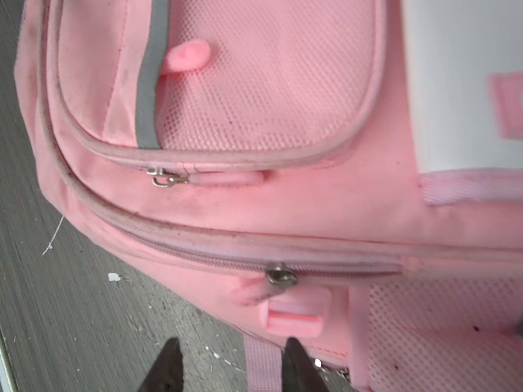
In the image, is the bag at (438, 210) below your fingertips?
No.
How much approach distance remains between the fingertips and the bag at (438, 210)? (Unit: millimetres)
Estimated 34 millimetres.
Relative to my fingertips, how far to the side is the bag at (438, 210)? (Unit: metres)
It's 0.075 metres to the right.
